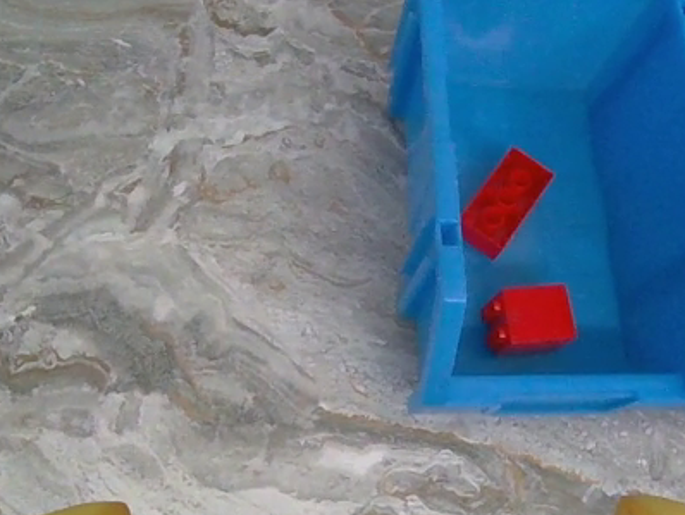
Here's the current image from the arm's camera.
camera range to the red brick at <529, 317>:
36.9 centimeters
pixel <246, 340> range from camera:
38.4 centimeters
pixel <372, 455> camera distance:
36.7 centimeters
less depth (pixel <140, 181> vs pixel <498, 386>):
pixel <498, 386>
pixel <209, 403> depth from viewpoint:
36.9 centimeters
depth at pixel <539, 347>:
37.6 centimeters
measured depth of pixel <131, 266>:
39.4 centimeters
